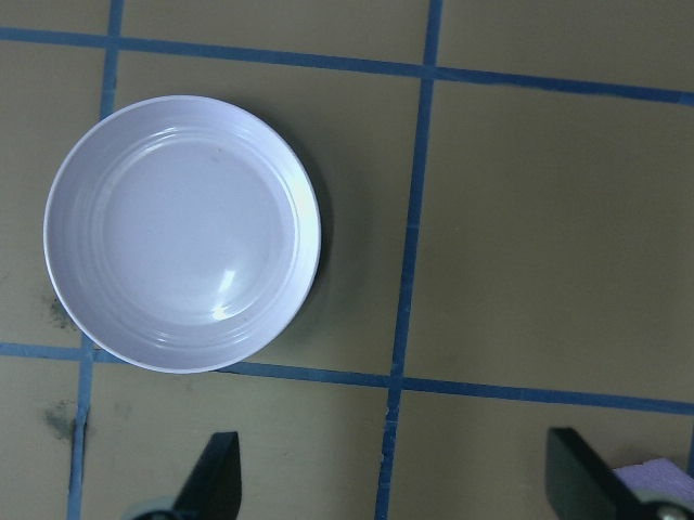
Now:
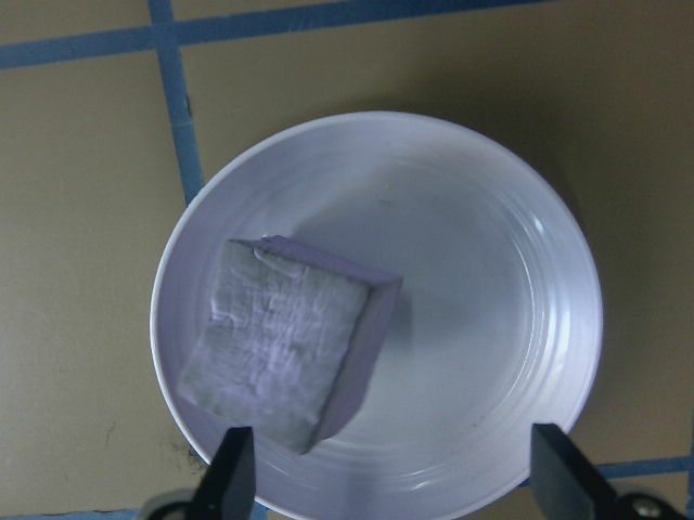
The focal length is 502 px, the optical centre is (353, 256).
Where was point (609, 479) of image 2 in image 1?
[334, 383]
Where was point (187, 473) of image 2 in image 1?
[45, 321]
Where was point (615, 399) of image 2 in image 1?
[342, 322]
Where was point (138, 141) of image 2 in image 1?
[80, 95]
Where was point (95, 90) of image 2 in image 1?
[64, 62]
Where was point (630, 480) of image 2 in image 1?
[348, 387]
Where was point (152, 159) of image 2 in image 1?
[85, 107]
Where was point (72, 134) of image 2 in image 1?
[43, 84]
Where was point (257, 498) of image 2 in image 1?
[84, 328]
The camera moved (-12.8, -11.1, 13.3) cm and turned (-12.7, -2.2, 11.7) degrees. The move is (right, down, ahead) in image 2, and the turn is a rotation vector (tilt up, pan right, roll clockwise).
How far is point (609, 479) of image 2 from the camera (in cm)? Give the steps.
In image 1: (334, 383)
Lens distortion: small
With the camera's turn undone = (334, 383) rotated by (12.7, 2.2, -11.7) degrees = (368, 269)
Shift in x = 368 − 609 = -241 px
Pixels from centre = 368 − 353 = 15 px
Depth = (focal length × move right − pixels from centre × move ahead) / shift = (502 × (-12.8) − 15 × 13.3) / (-241) = (-6425.6 − 199.5) / (-241) = -6625.1 / (-241) = 27.5 cm
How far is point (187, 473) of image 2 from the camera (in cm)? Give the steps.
In image 1: (45, 321)
Lens distortion: small
With the camera's turn undone = (45, 321) rotated by (12.7, 2.2, -11.7) degrees = (83, 267)
Shift in y = 267 − 473 = -206 px
Pixels from centre = 267 − 256 = 11 px
Depth = (focal length × move down − pixels from centre × move ahead) / shift = (502 × (-11.1) − 11 × 13.3) / (-206) = (-5572.2 − 146.3) / (-206) = -5718.5 / (-206) = 27.8 cm
